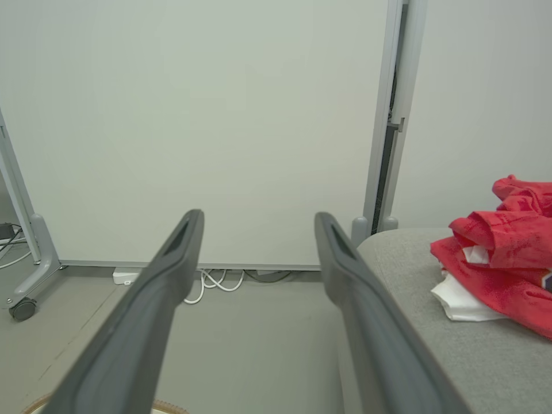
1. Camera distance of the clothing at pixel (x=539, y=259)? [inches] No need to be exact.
Roughly 10 in from the viewpoint.
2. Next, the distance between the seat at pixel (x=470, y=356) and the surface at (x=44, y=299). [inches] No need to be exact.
42 in or so.
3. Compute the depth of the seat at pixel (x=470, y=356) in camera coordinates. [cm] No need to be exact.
Looks like 26 cm.
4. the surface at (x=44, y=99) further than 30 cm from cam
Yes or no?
yes
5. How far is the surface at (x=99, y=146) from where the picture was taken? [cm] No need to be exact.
The surface at (x=99, y=146) sits about 71 cm away.
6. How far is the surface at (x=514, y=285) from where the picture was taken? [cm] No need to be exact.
28 cm.
